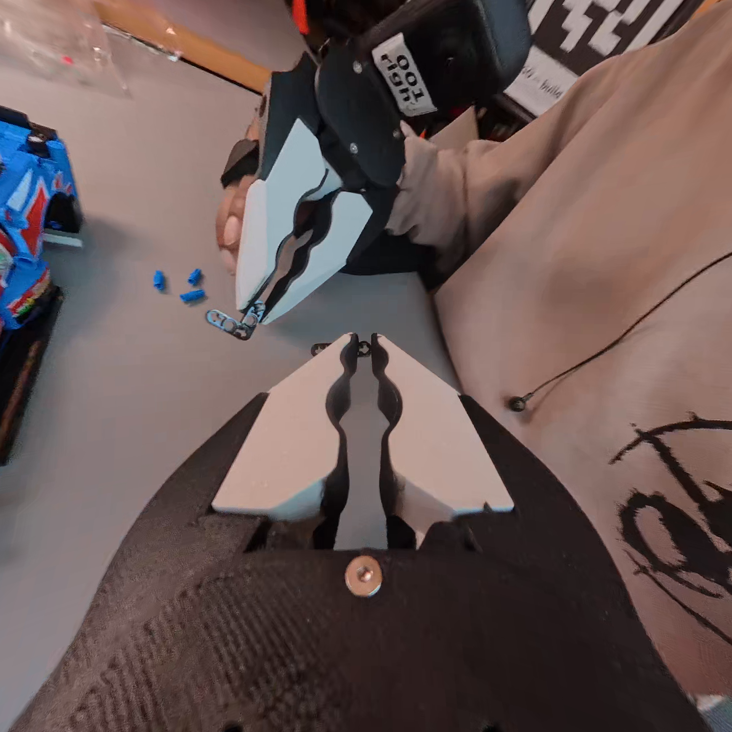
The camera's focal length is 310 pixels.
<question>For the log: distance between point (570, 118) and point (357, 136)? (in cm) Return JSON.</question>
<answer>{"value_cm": 21}</answer>
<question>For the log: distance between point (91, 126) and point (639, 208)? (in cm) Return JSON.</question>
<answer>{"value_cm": 43}</answer>
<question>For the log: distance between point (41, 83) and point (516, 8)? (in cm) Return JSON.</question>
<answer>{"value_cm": 39}</answer>
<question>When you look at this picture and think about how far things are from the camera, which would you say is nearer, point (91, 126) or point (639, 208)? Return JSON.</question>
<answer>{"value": "point (639, 208)"}</answer>
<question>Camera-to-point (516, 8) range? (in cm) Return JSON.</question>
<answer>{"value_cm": 12}</answer>
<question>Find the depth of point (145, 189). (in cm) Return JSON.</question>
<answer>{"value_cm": 25}</answer>
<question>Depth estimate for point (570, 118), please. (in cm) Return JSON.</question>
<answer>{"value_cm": 26}</answer>
